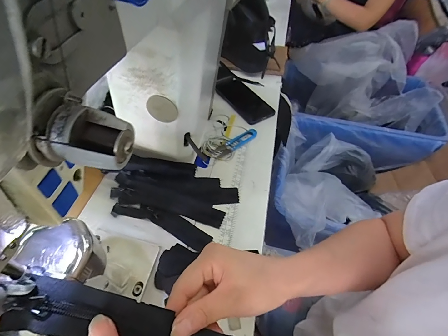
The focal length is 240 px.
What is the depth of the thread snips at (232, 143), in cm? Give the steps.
Endpoints: (215, 156), (257, 132)
True size ≈ 10.1 cm
Apparent size = √((257 - 215)² + (156 - 132)²) = 48 px
Depth = focal length · true size / apparent size = 240 · 10.1 / 48 = 50.5 cm
